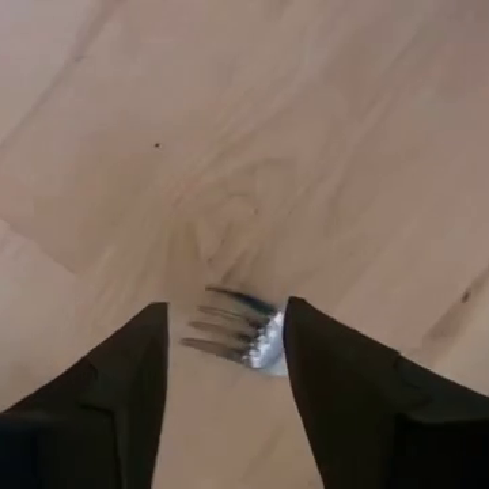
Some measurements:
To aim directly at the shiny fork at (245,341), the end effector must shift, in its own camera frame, down.
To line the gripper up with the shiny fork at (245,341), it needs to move 1.4 cm to the right.
